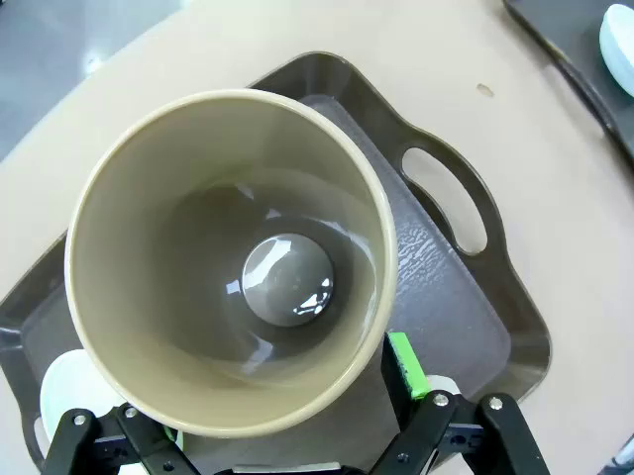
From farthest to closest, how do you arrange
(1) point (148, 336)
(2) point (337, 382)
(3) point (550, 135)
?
(3) point (550, 135)
(1) point (148, 336)
(2) point (337, 382)

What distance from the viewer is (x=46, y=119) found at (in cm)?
28.0

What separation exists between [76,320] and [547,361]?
0.261 metres

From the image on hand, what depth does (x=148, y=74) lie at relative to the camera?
10.88 inches

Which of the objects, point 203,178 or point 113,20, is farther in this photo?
point 113,20

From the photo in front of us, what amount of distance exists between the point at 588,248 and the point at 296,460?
0.283 meters

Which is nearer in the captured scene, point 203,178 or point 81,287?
point 81,287

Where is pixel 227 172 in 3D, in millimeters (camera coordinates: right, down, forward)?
(-31, -25, 127)

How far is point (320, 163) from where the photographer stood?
10.4 cm

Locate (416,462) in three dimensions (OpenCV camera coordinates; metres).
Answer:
(0.024, 0.051, 0.070)

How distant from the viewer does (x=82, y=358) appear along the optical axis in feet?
0.619

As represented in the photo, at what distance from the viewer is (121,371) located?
83 mm

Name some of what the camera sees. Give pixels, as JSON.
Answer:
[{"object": "cup", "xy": [233, 257]}]

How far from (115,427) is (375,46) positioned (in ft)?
1.000

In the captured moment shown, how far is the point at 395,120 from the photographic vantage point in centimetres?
23.3

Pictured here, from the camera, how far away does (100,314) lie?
9.1cm

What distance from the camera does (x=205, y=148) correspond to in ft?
0.359

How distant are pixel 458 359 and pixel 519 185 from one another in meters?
0.140
